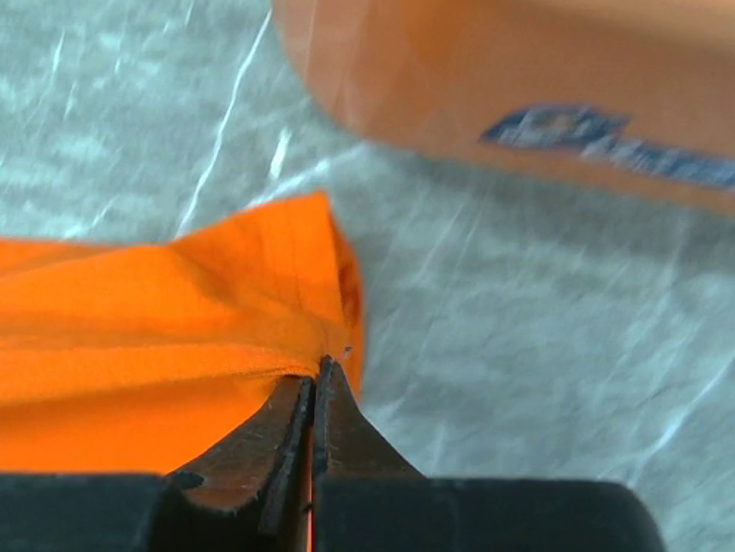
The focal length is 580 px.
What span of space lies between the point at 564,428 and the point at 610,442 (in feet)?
0.081

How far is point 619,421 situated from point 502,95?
0.608 ft

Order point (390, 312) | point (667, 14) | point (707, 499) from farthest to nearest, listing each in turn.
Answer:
point (707, 499) → point (390, 312) → point (667, 14)

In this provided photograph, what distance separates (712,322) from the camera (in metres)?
0.294

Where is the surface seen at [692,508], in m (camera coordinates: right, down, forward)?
(0.158, 0.113, 0.283)

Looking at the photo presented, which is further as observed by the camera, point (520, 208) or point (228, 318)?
point (520, 208)

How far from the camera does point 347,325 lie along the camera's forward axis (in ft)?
0.823

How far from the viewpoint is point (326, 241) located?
0.806 feet

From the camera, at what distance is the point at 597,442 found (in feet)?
0.904

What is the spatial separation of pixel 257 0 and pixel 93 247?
0.431ft

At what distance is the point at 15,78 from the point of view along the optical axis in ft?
0.780

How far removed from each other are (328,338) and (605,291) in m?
0.139

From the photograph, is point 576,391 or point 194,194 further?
point 576,391

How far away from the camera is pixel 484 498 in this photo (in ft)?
0.108

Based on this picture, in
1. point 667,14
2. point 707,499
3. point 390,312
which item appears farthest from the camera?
point 707,499

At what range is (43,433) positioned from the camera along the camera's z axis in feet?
0.737

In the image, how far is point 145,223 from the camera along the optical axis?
0.796ft

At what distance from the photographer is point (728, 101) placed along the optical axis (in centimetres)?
14.8

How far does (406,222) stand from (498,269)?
4.8 cm

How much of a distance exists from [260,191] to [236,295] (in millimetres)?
49

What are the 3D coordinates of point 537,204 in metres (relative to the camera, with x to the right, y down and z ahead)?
(0.080, -0.034, 0.280)

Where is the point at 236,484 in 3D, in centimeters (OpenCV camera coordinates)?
(-1.7, 2.7, 7.3)

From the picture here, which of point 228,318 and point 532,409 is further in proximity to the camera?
point 532,409
